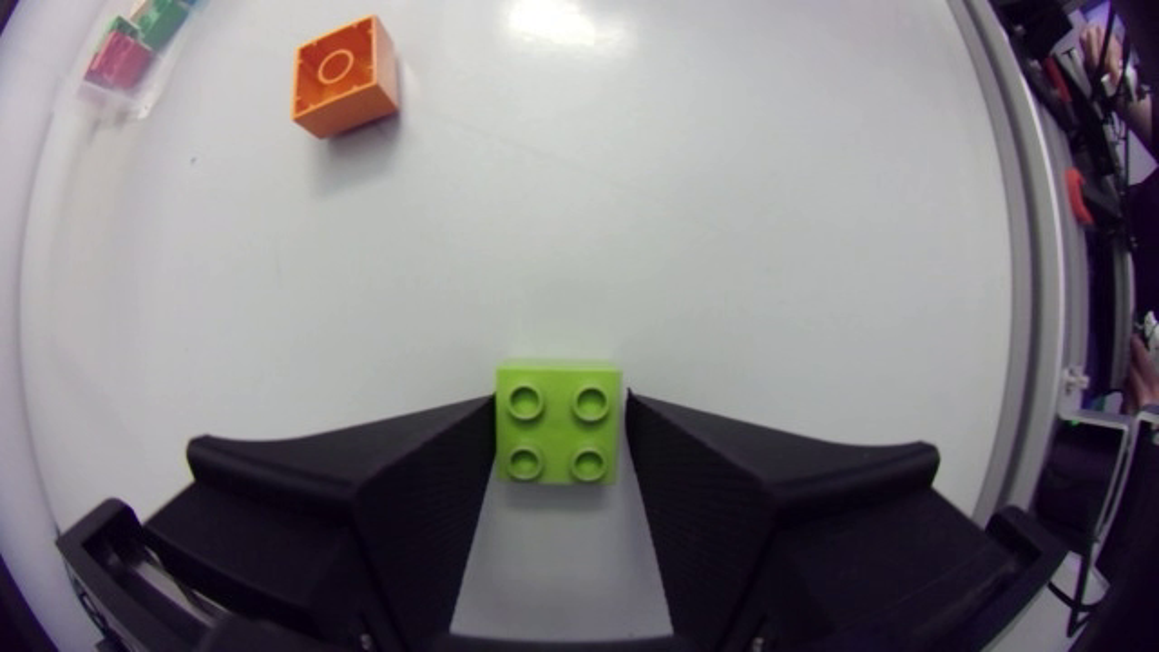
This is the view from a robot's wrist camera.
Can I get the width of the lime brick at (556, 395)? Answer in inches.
1.3
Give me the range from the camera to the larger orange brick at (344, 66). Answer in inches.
4.2
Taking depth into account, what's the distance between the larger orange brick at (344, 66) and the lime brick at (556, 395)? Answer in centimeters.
12.3
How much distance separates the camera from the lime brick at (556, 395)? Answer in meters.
0.104
